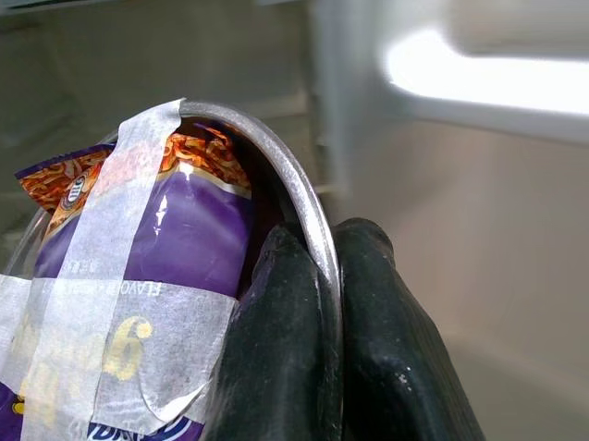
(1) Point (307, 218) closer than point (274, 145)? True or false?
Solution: true
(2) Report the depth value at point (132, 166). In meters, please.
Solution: 0.117 m
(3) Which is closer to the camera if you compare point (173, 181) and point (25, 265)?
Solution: point (173, 181)
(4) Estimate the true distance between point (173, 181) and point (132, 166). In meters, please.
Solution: 0.021 m
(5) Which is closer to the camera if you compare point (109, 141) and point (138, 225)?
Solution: point (138, 225)
